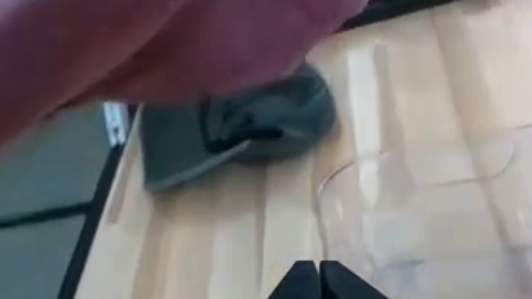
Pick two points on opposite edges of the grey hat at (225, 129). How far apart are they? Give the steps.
Physical size ≈ 21.8 cm
Edge pixels: (142, 150), (334, 102)
Size in the image = √((334 - 142)² + (150 - 102)²) = 198 px
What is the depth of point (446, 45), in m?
0.530
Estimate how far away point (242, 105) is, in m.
0.552
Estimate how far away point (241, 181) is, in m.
0.497
